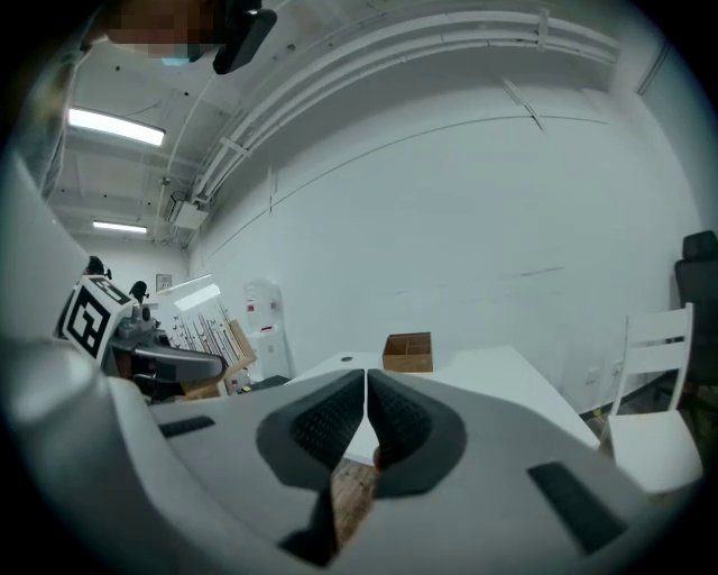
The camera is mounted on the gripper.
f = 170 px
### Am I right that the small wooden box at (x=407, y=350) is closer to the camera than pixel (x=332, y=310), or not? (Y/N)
Y

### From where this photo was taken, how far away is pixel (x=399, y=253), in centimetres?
~103.8 centimetres

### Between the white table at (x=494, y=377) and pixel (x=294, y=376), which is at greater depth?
pixel (x=294, y=376)

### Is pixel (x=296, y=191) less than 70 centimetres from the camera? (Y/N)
N

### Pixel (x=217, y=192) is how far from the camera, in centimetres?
~242.3 centimetres

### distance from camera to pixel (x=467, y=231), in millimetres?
~859 millimetres

